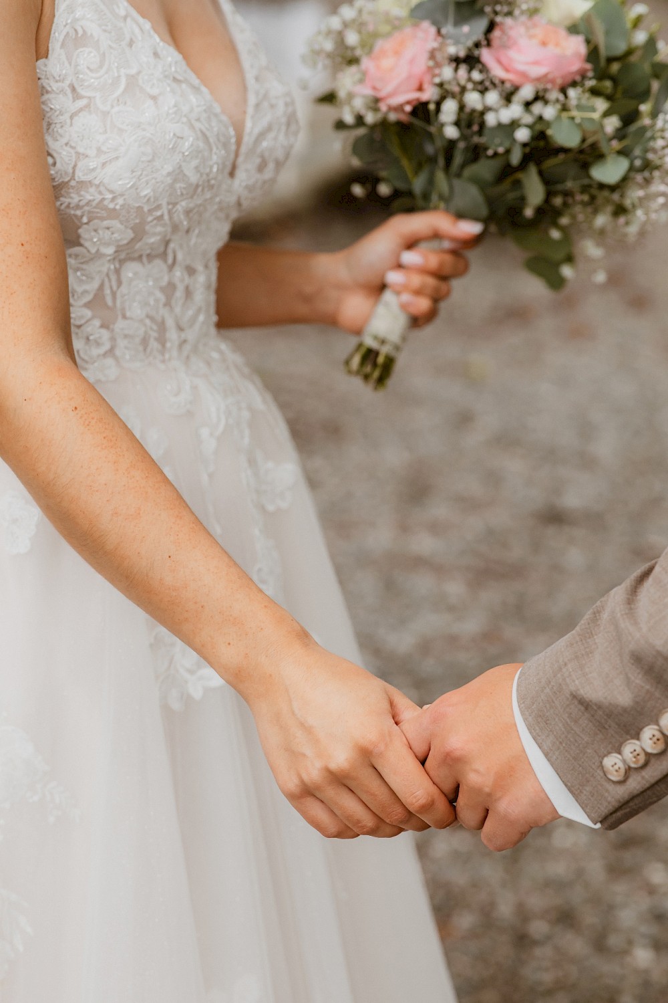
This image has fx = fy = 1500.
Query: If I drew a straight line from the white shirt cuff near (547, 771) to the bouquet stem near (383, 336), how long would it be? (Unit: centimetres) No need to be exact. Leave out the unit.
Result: 39
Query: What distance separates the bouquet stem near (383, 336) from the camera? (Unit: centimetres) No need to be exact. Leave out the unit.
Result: 104
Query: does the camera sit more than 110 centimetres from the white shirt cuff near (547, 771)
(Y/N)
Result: N
